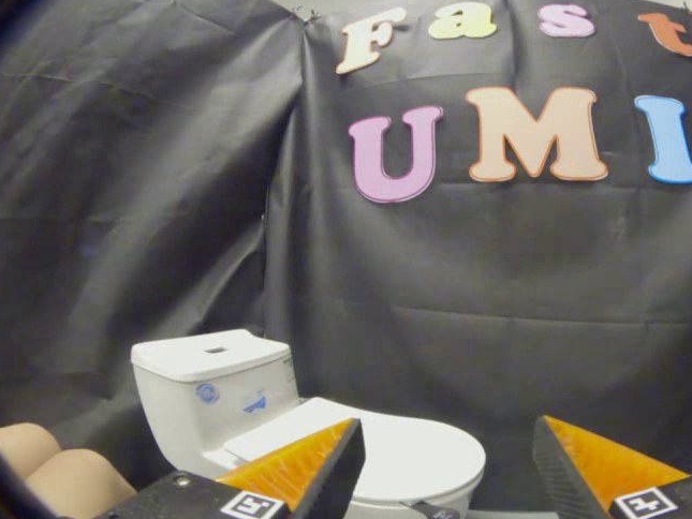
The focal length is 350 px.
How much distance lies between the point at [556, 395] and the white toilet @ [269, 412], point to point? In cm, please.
68.4 centimetres
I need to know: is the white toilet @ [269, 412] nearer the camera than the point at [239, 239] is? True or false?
true
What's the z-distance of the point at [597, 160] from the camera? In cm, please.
63.8 centimetres
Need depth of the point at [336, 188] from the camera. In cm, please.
103.8 centimetres
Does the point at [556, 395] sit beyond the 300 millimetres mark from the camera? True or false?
true
